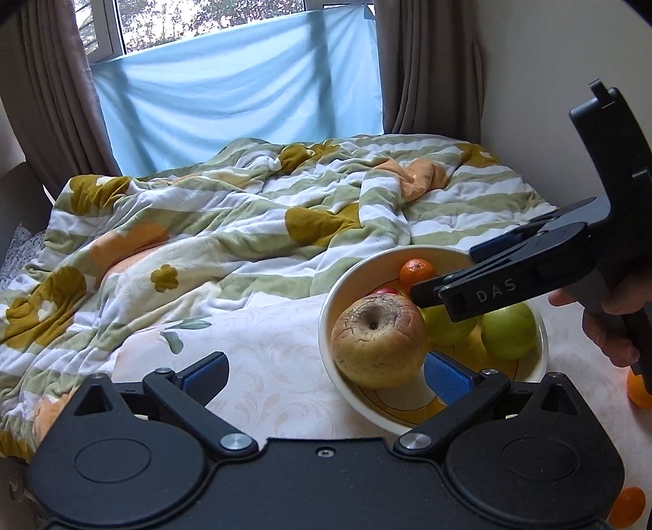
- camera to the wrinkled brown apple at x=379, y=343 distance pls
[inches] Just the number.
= 7.5
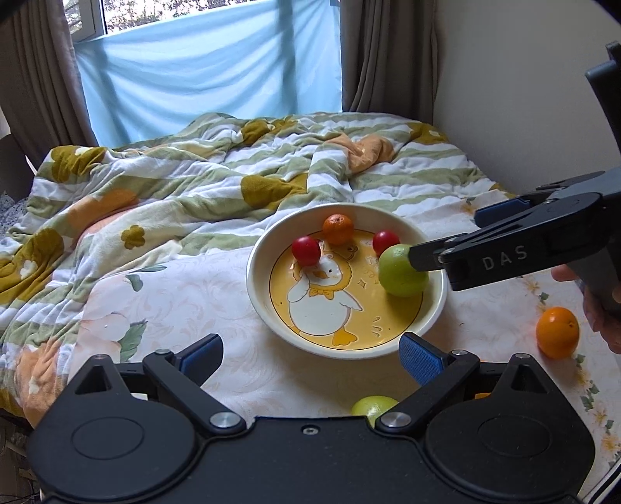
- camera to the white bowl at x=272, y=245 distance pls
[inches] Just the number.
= 12.2
